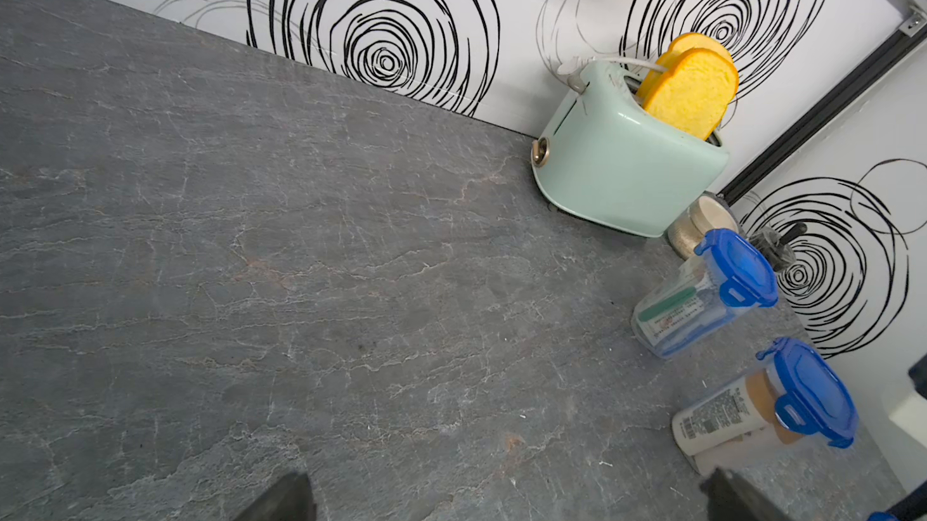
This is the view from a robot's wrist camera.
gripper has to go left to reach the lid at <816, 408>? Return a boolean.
False

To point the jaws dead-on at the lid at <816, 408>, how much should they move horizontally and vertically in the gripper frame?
Right 26 centimeters, down 18 centimeters

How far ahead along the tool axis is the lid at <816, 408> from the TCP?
About 19 centimeters

